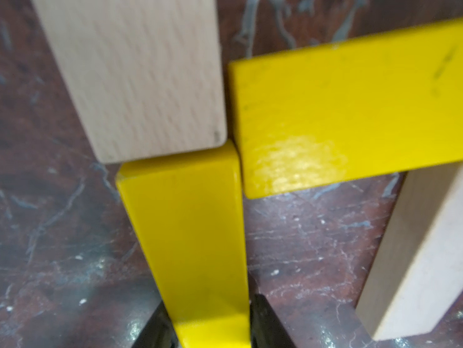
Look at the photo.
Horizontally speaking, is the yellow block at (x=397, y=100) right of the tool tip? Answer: Yes
